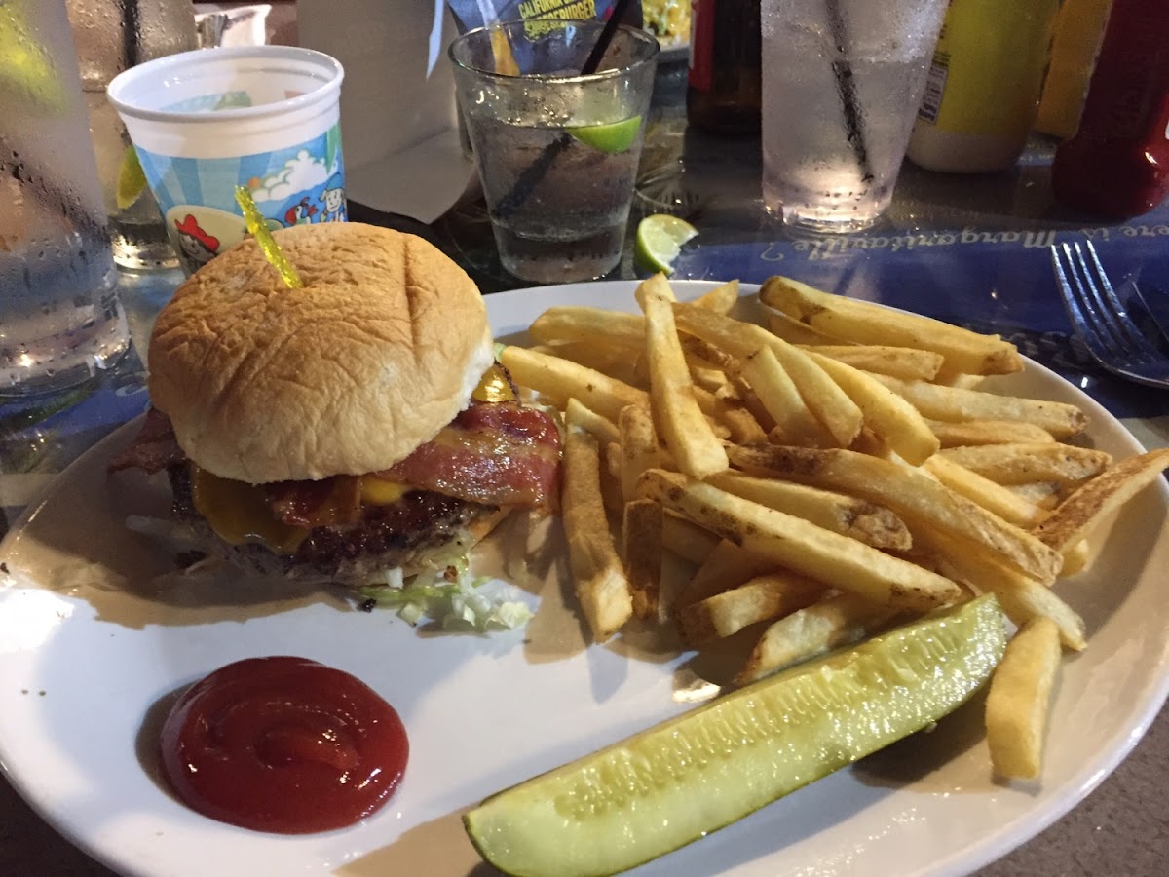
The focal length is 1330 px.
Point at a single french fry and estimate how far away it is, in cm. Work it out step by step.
Pixel: (904, 499)
Endpoints: (729, 448), (1060, 560)
Size in pixels = √((1060 − 729)² + (560 − 448)²) = 349 px
Actual size ≈ 9.9 cm
Distance = focal length × actual size ÷ size in pixels = 1330 × 9.9 ÷ 349 = 37.7 cm
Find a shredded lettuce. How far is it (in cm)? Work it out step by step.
Pixel: (451, 600)
Endpoints: (361, 589), (531, 610)
Size in pixels = √((531 − 361)² + (610 − 589)²) = 171 px
Actual size ≈ 5.2 cm
Distance = focal length × actual size ÷ size in pixels = 1330 × 5.2 ÷ 171 = 40.4 cm
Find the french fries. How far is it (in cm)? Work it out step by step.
Pixel: (818, 480)
Endpoints: (501, 359), (1089, 560)
Size in pixels = √((1089 − 501)² + (560 − 359)²) = 621 px
Actual size ≈ 18.5 cm
Distance = focal length × actual size ÷ size in pixels = 1330 × 18.5 ÷ 621 = 39.6 cm
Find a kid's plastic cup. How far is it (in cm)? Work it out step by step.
Pixel: (236, 139)
Endpoints: (129, 133), (339, 146)
Size in pixels = √((339 − 129)² + (146 − 133)²) = 210 px
Actual size ≈ 7.7 cm
Distance = focal length × actual size ÷ size in pixels = 1330 × 7.7 ÷ 210 = 48.8 cm
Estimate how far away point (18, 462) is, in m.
0.466
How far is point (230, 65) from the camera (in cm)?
51.0
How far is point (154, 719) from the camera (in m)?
0.362
